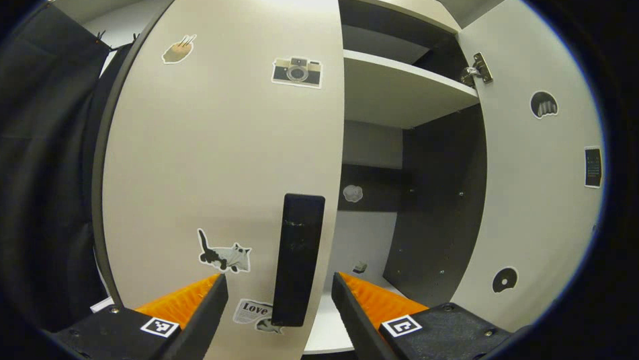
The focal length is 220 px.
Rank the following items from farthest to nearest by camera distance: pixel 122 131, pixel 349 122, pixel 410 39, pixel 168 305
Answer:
pixel 349 122 > pixel 410 39 > pixel 122 131 > pixel 168 305

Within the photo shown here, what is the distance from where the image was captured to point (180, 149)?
17.0 cm

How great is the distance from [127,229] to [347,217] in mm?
455

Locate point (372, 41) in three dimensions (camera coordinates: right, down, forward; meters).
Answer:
(0.129, -0.325, 0.358)

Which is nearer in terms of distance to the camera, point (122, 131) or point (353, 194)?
point (122, 131)

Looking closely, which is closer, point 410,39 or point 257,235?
point 257,235

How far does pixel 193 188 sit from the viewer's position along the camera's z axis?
0.173 metres

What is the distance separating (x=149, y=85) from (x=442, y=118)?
0.474 m

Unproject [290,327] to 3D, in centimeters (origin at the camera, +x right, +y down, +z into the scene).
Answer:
(-2.3, 19.4, 19.3)

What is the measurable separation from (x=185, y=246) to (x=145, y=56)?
0.265 meters

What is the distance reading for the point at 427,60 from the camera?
1.200 feet

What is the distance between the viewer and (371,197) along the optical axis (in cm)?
52.6

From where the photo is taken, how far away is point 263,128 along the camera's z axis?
0.605 ft

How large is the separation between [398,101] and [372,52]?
0.193 m

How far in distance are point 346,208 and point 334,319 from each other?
0.951ft

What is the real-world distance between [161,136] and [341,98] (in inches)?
7.27

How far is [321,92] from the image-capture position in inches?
7.63

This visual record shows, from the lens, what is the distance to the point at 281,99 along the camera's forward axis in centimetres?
18.7

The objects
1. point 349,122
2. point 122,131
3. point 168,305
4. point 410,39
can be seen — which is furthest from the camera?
point 349,122

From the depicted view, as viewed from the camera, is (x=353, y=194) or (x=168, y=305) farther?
(x=353, y=194)

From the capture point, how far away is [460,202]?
307 mm

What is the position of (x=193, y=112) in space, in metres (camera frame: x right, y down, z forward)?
(-0.120, -0.075, 0.172)

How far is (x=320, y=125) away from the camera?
193mm
